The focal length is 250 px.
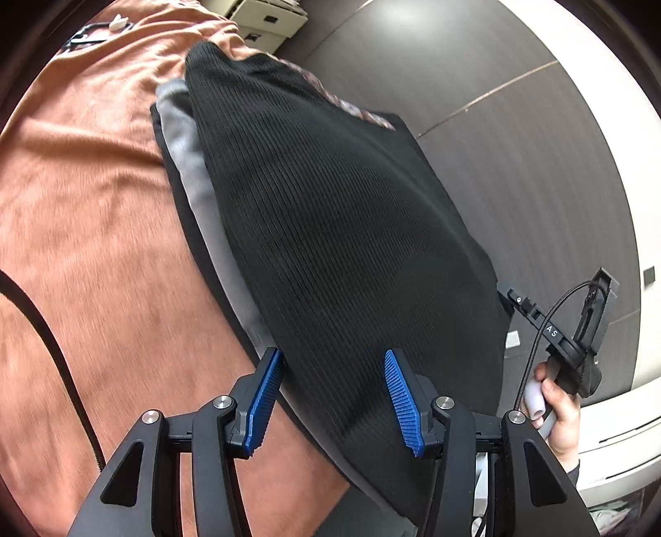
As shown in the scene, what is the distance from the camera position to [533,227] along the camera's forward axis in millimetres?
765

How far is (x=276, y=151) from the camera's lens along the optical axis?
11.2 cm

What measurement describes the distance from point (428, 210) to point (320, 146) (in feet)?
0.316

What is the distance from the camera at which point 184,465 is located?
0.097 metres

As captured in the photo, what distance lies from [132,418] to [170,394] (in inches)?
1.12

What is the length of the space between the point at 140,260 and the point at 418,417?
15.7 centimetres

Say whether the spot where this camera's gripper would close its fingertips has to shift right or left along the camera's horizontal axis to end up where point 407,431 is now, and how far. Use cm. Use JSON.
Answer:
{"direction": "right", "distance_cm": 2.7}

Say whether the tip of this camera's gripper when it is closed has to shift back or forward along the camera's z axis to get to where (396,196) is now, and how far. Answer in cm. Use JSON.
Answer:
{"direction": "forward", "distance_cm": 2.3}

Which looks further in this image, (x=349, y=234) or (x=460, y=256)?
(x=460, y=256)

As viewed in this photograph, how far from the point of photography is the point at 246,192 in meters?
0.108

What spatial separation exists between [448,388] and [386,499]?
0.079 metres

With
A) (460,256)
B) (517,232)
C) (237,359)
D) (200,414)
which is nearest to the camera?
(200,414)

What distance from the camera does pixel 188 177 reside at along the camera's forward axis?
0.112 metres

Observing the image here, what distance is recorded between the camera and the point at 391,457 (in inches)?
4.04

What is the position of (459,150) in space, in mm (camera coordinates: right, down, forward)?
(507, -536, 807)

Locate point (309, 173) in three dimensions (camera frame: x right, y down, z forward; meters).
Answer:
(-0.011, -0.056, 0.118)

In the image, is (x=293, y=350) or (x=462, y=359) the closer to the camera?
(x=293, y=350)

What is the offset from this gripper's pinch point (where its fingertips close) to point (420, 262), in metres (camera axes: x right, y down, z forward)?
(0.057, -0.050, 0.024)

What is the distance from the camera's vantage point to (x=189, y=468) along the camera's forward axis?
0.098 meters

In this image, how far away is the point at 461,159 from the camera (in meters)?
0.819

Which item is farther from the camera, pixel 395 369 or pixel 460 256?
pixel 460 256

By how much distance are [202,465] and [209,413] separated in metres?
0.022

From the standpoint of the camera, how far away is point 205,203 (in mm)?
113

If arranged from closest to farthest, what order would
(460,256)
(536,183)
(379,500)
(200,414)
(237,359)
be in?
1. (200,414)
2. (379,500)
3. (237,359)
4. (460,256)
5. (536,183)

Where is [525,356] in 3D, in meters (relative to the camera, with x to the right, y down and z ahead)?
(1.002, 0.363, 0.990)

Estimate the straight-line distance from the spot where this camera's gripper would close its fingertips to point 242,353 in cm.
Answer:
5.6

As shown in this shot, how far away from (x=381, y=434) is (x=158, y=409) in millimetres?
116
